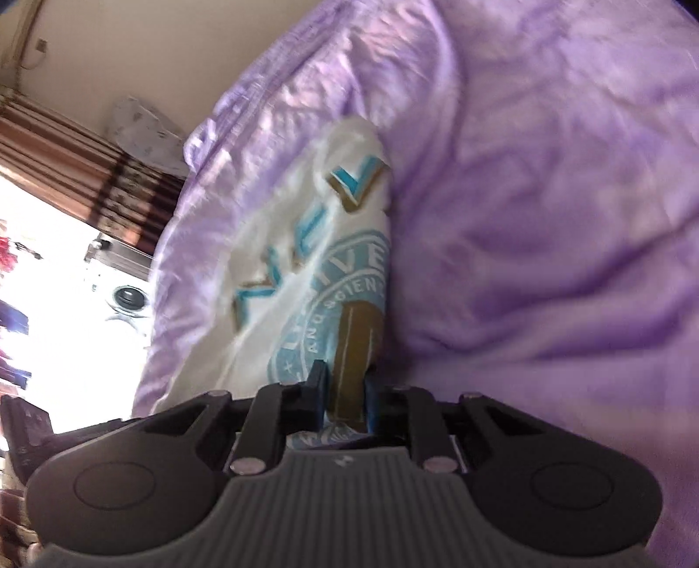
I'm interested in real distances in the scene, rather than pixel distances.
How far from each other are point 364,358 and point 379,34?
0.541m

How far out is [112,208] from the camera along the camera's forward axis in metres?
1.394

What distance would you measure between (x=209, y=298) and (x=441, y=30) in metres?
0.516

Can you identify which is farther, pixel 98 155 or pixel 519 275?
pixel 98 155

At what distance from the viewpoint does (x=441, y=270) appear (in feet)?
0.684

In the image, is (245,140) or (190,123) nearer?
(245,140)

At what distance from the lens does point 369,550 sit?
3.7 centimetres

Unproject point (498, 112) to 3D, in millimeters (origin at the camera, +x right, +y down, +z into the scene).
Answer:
(131, -154, 227)

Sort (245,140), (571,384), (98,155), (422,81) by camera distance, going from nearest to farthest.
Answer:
(571,384)
(422,81)
(245,140)
(98,155)

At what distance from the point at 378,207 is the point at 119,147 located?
214.8cm

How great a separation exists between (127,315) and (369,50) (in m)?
2.517

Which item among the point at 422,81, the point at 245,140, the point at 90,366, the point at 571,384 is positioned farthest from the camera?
the point at 90,366

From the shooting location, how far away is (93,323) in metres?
2.043

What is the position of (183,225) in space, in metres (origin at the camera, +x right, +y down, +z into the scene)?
(-0.350, -0.146, 0.637)

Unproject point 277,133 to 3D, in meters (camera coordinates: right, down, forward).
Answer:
(-0.120, -0.284, 0.524)

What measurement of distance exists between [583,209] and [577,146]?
5.9 cm

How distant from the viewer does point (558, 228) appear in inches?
6.12

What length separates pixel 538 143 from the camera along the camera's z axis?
0.613 feet

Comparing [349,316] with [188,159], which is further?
[188,159]

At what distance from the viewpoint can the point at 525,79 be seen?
8.45 inches

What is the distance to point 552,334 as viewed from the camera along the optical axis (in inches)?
5.01

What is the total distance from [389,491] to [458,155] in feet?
0.822

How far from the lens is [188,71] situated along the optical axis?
1477mm
